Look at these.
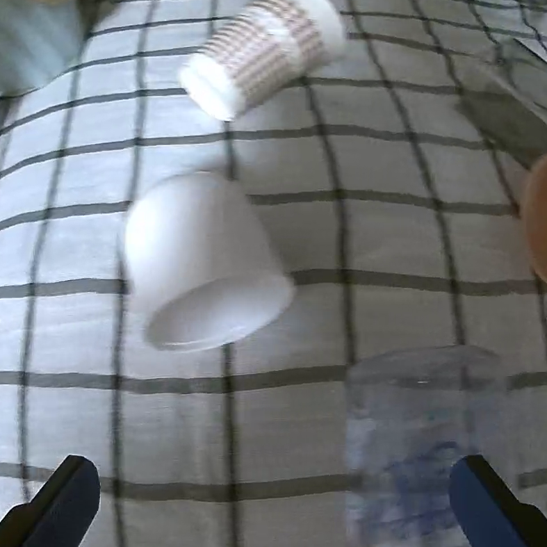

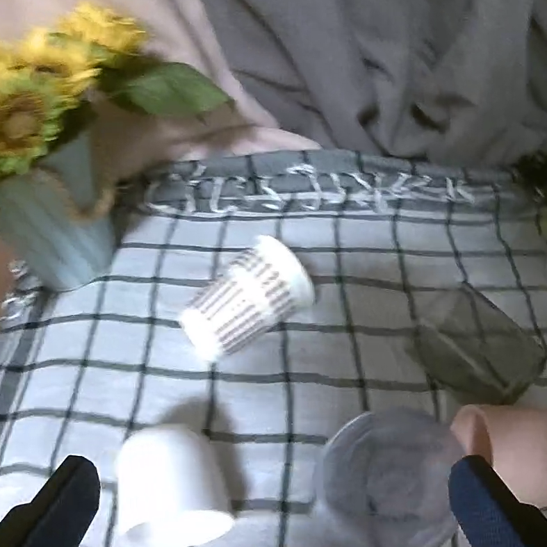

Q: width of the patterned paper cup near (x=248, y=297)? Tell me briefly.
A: 2.3 inches wide.
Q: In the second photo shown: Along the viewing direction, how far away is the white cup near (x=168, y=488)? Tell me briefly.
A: Roughly 8.7 inches from the viewpoint.
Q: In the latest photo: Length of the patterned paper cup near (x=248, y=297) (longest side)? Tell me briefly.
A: Around 4.0 inches, longest side.
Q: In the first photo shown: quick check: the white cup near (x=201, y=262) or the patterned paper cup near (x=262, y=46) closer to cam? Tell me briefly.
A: The white cup, I think.
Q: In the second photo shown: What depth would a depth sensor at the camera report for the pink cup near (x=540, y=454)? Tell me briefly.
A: The pink cup near (x=540, y=454) sits about 8.2 inches away.
